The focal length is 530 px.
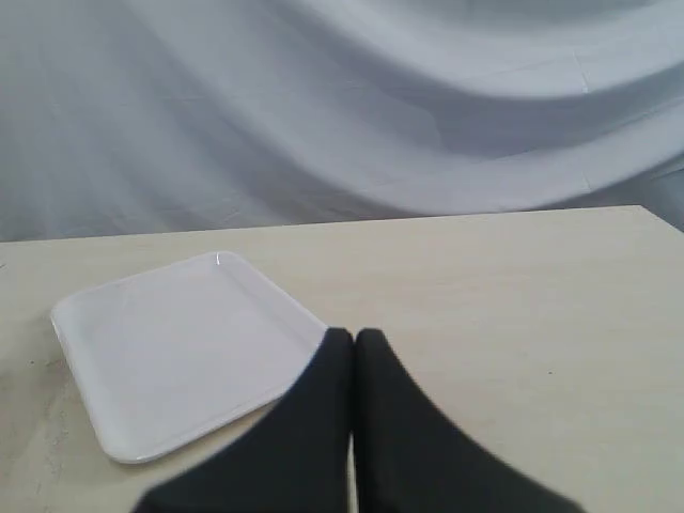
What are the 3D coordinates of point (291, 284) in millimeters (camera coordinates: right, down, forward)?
(-55, 55, 582)

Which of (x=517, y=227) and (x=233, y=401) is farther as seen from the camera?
(x=517, y=227)

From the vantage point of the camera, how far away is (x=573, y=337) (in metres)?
0.482

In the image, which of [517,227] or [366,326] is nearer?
[366,326]

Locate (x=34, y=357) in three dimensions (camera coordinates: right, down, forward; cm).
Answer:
(-27.9, 11.1, 48.4)

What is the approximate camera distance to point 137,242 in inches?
27.47

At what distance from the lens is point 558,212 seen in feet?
2.416

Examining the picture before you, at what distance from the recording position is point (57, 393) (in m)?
0.438

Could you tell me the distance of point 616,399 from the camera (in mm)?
408

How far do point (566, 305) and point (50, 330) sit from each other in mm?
510

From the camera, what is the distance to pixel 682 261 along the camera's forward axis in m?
0.601

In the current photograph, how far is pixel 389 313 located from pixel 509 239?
0.228 m

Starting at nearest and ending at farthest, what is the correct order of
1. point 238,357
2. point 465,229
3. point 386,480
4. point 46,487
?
point 386,480 < point 46,487 < point 238,357 < point 465,229

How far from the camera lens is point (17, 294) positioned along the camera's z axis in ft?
1.924

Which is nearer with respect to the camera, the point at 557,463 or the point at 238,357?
the point at 557,463

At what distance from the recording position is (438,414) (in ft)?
0.277

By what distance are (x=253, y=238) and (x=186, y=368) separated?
261 mm

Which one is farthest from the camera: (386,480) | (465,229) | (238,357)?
(465,229)

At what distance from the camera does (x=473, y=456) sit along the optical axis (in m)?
0.070

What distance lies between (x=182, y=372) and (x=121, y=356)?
0.066 metres

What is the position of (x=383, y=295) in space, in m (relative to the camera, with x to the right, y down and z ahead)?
(0.045, 0.064, 0.557)

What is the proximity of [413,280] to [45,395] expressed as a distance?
0.363 metres

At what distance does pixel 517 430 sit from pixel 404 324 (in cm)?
15.1
